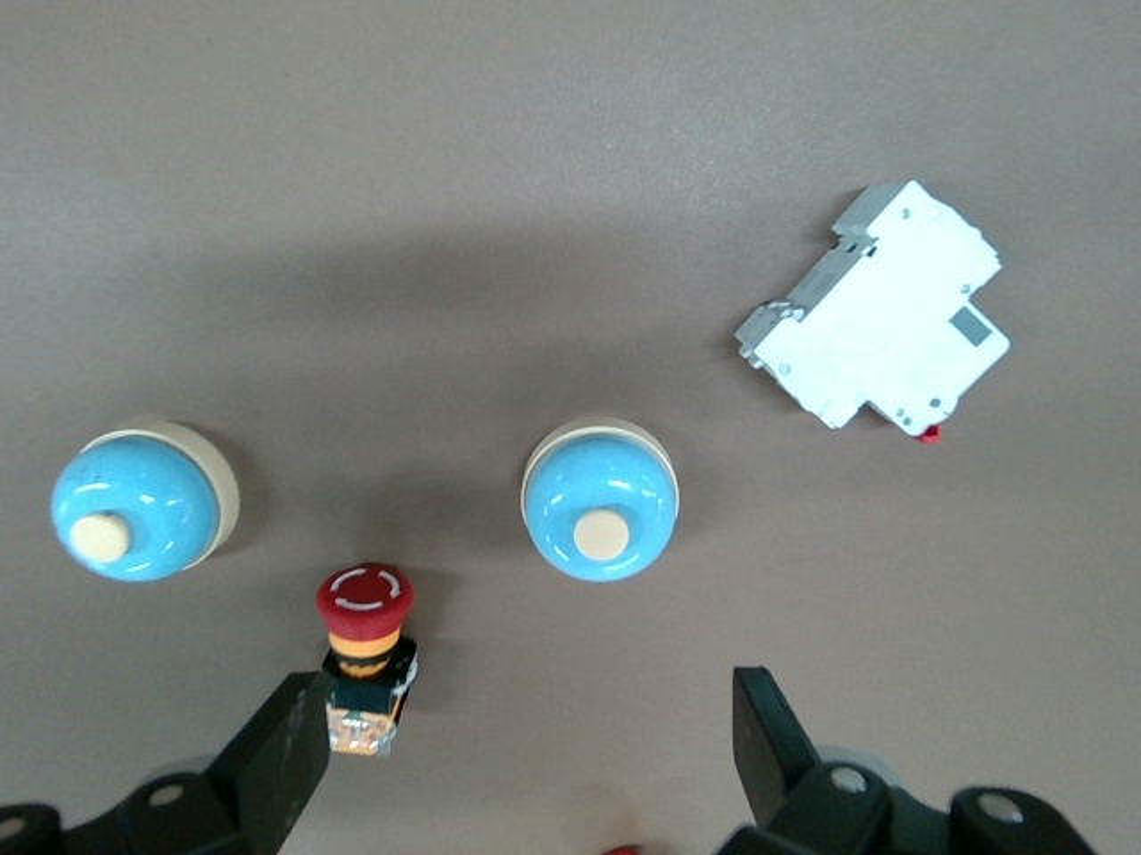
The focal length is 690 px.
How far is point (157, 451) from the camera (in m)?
0.26
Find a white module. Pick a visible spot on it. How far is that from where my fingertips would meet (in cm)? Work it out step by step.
Where the fingertips would meet: pixel (529, 681), depth ≈ 16.4 cm
White module: pixel (881, 328), depth ≈ 23.1 cm
Ahead = object depth - fingertip depth = 23.1 - 16.4 = 6.7 cm
Right of the fingertips ≈ 11.4 cm
Down from the fingertips ≈ -9.4 cm
Straight-line distance = sqrt(ahead^2 + right^2 + down^2) = sqrt(6.7^2 + 11.4^2 + (-9.4)^2) = 16.2 cm
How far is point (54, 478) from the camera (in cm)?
28.8
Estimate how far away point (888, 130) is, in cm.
24.3
